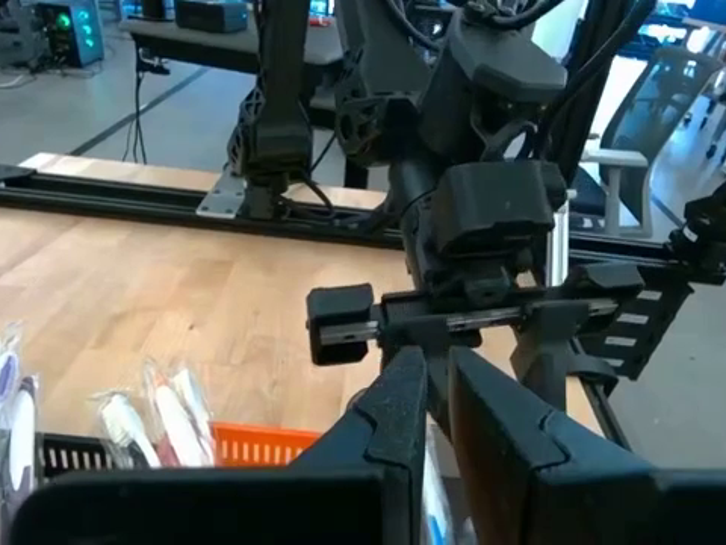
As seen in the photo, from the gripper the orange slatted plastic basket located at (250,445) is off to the left.
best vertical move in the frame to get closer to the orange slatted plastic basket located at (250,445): down
